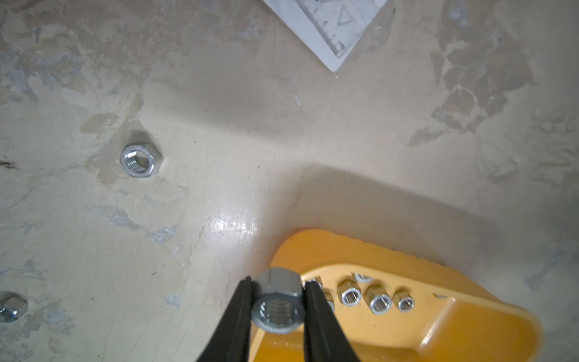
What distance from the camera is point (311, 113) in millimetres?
163

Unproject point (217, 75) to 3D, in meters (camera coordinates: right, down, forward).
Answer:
(-0.047, -0.069, 0.149)

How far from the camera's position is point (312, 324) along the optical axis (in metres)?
0.08

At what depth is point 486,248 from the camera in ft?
0.72

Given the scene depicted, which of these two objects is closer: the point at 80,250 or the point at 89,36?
the point at 89,36

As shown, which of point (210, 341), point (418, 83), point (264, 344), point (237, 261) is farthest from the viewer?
point (264, 344)

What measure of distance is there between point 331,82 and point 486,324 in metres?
0.27

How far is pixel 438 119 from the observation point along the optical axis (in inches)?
6.88

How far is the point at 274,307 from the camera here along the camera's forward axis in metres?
0.09

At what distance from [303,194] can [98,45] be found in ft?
0.59

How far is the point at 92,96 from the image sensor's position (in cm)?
14.5

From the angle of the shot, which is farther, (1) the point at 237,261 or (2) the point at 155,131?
(1) the point at 237,261

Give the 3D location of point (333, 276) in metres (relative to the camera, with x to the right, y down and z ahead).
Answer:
(0.054, 0.097, 0.207)

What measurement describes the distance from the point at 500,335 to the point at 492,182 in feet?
0.45

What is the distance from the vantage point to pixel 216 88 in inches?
5.96

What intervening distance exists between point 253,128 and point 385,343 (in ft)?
0.92

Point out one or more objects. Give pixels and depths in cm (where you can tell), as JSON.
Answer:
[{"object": "shiny silver hex nut", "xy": [278, 305], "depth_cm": 8.8}, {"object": "desk", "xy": [219, 125], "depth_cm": 15.9}, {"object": "storage box", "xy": [403, 265]}]

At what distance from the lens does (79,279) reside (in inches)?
7.19
